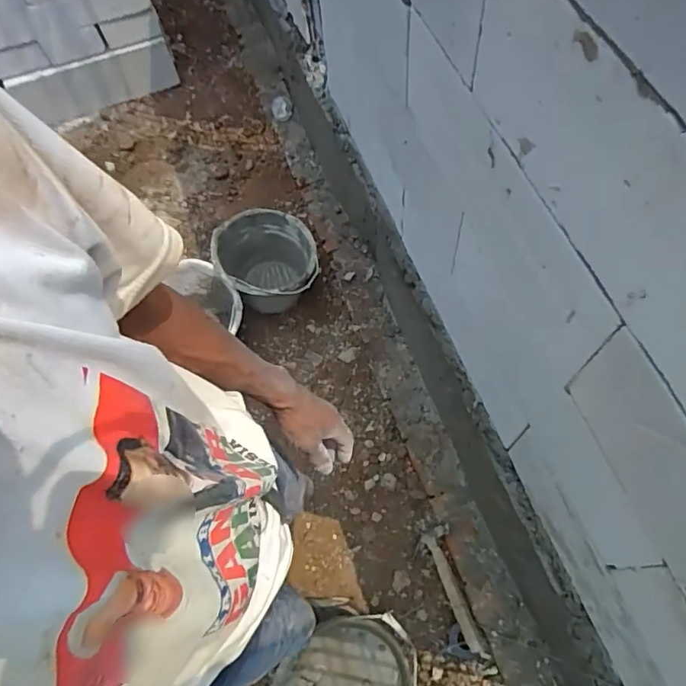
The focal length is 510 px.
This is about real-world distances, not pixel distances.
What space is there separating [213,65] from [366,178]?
143.6 centimetres

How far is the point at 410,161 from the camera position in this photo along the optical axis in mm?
1137

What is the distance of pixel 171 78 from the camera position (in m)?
2.389

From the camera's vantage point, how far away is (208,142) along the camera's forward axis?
220.3 cm

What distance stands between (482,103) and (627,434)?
472mm

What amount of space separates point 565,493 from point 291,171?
63.75 inches

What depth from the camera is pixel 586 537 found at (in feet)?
2.791

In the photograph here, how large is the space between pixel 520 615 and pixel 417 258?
3.036 feet

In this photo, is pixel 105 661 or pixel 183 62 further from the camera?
pixel 183 62

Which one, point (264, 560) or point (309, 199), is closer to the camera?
point (264, 560)

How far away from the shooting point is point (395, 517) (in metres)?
1.407

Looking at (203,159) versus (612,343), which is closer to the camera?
(612,343)

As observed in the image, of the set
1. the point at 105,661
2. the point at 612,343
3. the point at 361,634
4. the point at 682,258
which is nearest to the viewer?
the point at 105,661

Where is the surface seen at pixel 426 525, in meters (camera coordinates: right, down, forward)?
(0.230, 0.501, 1.380)

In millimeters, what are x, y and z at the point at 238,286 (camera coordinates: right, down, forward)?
(-305, -164, 1540)

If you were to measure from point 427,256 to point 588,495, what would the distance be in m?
0.661

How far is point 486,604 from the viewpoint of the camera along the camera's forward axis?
1256 millimetres

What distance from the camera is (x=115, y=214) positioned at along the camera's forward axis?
1.087ft

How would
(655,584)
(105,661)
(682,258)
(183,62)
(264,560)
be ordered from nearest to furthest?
(105,661) < (682,258) < (264,560) < (655,584) < (183,62)

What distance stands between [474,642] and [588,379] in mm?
898

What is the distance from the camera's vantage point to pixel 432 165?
3.455 ft

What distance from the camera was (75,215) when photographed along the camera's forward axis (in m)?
0.266

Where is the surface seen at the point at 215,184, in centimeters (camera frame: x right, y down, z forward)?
(-49.9, -62.3, 207.6)
